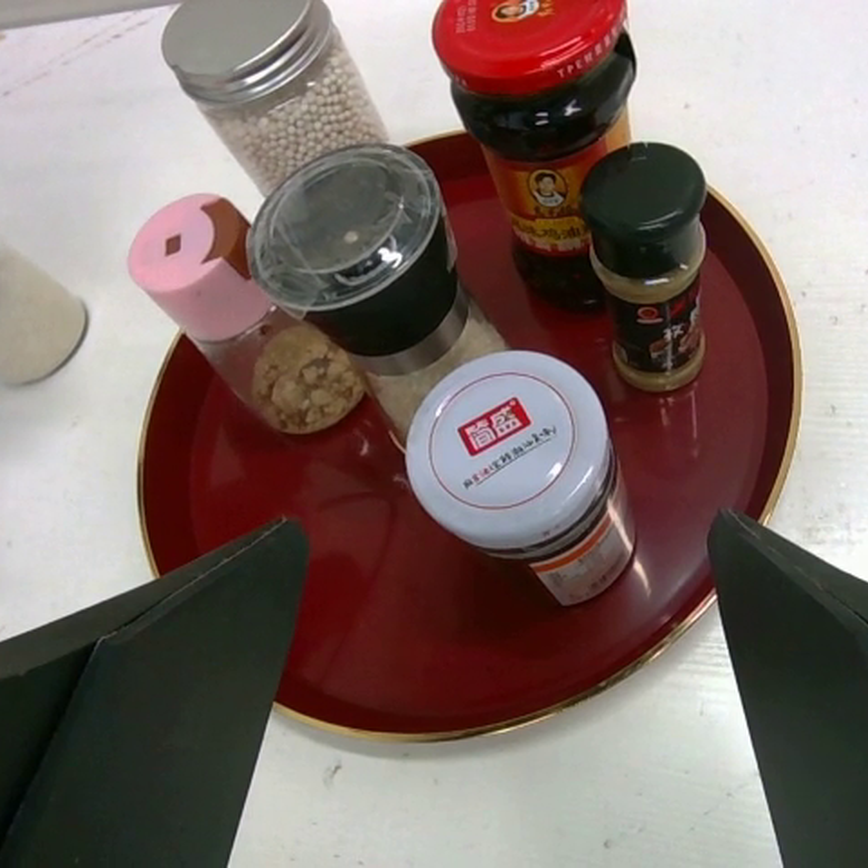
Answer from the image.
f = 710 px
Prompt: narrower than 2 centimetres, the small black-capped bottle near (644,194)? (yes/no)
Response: no

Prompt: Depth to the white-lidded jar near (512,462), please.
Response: 20.8 centimetres

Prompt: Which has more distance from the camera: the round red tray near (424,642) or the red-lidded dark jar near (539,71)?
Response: the round red tray

